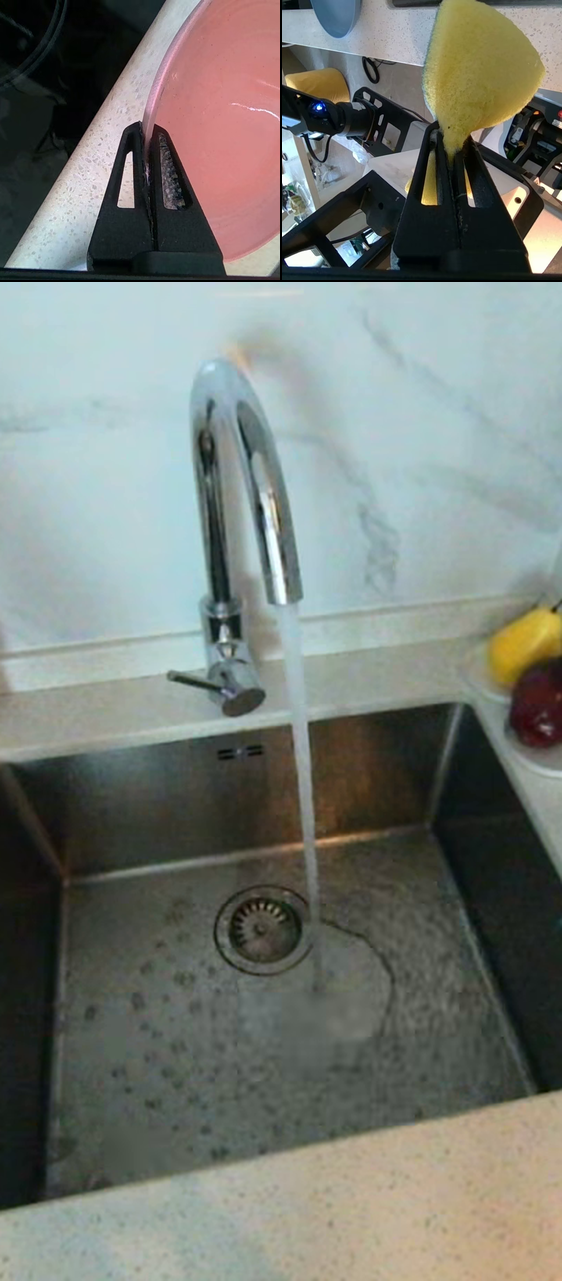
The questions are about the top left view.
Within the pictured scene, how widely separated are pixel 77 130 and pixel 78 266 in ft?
0.469

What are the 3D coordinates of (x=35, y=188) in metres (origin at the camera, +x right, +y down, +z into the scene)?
(-0.100, 0.047, 0.234)

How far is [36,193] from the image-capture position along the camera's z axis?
0.771ft

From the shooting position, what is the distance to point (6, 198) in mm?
228

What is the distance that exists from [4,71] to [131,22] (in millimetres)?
121

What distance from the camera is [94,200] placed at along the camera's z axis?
0.251 m

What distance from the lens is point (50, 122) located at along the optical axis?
22.8 centimetres

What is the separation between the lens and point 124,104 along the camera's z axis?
0.794ft

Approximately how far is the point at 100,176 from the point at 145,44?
133mm

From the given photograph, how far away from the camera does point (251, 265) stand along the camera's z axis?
12.22 inches

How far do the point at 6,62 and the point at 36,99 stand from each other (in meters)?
0.039

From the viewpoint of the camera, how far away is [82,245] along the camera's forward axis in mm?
256

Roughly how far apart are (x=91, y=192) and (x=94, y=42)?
0.142 metres

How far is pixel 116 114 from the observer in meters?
0.242

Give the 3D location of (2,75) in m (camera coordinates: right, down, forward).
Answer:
(-0.120, -0.056, 0.209)

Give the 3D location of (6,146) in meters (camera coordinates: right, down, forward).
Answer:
(-0.123, 0.006, 0.221)

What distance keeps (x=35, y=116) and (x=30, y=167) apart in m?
0.049

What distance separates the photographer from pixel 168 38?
0.792ft
